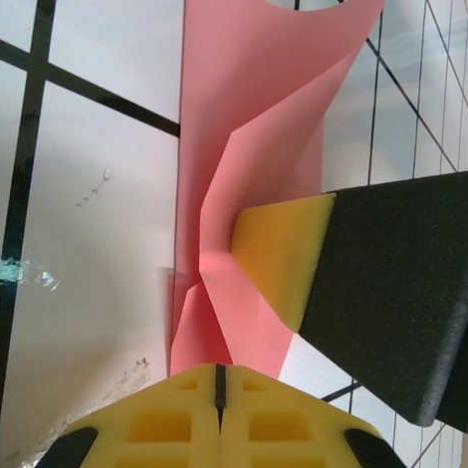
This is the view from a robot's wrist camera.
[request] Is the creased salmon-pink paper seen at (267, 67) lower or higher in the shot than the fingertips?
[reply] higher
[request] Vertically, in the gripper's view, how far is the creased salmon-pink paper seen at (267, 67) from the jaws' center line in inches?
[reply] up 2.6 inches
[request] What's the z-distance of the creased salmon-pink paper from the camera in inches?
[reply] 5.7 inches
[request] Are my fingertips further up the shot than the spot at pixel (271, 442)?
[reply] yes
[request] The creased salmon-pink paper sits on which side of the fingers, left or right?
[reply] right
